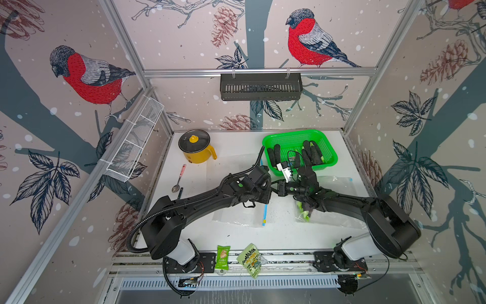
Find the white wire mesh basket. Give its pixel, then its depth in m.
(126, 155), 0.828 m
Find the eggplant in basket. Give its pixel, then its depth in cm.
(318, 158), 101.4 cm
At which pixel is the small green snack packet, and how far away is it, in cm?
(222, 262), 73.5 cm
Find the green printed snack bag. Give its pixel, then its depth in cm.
(250, 257), 75.3 cm
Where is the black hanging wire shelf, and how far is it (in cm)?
(247, 87), 108.3 cm
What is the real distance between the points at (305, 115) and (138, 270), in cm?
116.7
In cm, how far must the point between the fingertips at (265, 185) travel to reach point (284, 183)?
11.3
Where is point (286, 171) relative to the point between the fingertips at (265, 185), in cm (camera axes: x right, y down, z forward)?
8.6, -7.2, -3.9
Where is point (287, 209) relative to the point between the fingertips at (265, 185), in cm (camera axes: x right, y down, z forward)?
10.9, 12.5, 4.9
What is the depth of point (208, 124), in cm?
122.2
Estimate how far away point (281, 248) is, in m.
0.782
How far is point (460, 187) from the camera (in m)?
0.564
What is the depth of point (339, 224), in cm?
84.1
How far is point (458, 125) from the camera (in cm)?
55.8
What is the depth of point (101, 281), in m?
0.702
